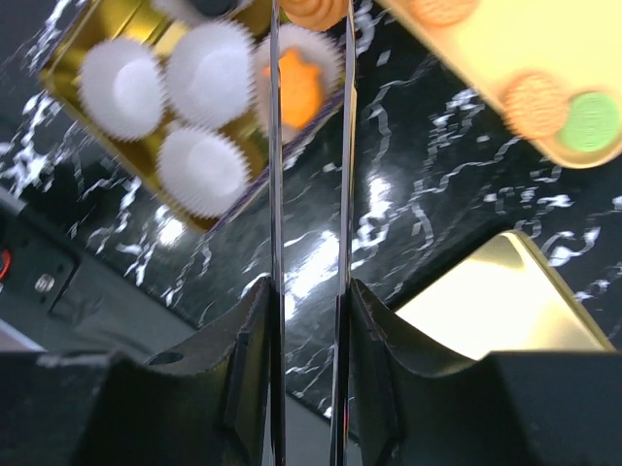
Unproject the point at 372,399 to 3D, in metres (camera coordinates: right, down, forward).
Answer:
(0.011, 0.032, 0.075)

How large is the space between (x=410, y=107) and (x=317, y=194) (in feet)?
0.340

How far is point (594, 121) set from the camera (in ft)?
0.937

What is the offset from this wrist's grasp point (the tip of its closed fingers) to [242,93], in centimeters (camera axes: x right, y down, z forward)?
(-5.3, -12.7, 13.6)

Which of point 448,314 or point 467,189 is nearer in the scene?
point 467,189

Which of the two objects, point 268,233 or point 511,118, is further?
point 268,233

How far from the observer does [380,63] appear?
29.9cm

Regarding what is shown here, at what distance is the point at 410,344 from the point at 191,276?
0.306m

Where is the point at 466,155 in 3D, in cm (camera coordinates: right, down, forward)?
(12.4, -6.6, 30.9)

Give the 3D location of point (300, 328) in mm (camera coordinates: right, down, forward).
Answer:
(-13, 86, 359)

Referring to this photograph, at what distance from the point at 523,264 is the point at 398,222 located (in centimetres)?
11.2

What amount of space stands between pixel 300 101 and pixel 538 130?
0.577 feet

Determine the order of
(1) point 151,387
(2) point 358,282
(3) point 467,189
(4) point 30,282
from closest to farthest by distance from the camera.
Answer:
(1) point 151,387 < (2) point 358,282 < (3) point 467,189 < (4) point 30,282

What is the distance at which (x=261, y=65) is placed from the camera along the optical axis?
28.3 centimetres

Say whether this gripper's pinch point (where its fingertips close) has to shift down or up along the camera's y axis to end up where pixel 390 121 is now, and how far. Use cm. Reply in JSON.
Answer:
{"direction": "up", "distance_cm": 11.3}

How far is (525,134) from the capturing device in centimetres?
27.9

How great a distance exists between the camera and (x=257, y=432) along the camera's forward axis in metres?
0.090

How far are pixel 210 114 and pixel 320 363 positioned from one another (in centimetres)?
24.4

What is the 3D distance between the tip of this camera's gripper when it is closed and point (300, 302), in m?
0.208

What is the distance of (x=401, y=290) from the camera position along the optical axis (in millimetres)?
341

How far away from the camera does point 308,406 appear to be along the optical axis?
0.377 metres

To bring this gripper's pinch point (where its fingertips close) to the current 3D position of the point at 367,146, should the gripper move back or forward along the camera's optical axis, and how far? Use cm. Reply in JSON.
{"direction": "forward", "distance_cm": 16.5}

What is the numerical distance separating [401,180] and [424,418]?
0.928ft

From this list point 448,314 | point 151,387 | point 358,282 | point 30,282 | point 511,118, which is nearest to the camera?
point 151,387

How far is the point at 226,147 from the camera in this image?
28.7 cm

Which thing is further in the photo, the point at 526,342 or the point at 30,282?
the point at 30,282

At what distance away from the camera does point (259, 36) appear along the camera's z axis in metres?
0.283
